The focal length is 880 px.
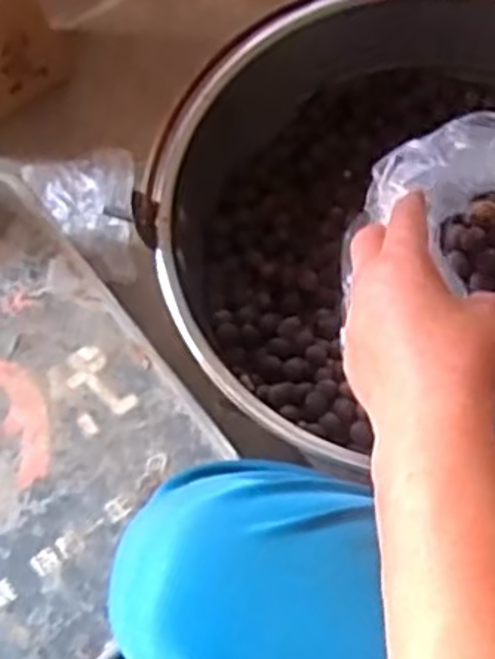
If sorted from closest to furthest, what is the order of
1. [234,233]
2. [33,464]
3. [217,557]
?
[217,557] → [234,233] → [33,464]

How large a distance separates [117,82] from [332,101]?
0.401 m

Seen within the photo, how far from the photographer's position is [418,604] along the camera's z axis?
26.8 cm

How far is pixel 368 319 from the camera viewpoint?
1.235 ft

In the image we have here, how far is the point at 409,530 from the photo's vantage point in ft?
0.953

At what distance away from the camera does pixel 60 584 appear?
25.48 inches

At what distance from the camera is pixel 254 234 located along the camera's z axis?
1.958ft

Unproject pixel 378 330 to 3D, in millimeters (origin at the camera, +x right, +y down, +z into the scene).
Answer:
(56, 1, 367)

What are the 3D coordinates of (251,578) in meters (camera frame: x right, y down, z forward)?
(0.001, 0.093, 0.319)

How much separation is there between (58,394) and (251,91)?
0.281m

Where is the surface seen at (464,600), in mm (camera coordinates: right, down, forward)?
(67, 84, 258)

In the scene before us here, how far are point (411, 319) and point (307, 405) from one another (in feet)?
0.566

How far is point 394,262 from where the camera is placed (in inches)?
14.83

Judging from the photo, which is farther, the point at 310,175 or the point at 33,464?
the point at 33,464

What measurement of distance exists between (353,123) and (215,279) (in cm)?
15.1

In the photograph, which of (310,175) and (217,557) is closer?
(217,557)

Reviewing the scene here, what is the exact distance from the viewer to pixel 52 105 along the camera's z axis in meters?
0.949

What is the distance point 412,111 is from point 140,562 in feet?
1.289

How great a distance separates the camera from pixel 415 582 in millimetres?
275

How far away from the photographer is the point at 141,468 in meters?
0.679

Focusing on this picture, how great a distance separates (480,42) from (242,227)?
0.666 ft

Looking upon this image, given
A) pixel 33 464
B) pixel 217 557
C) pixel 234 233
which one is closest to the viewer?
pixel 217 557
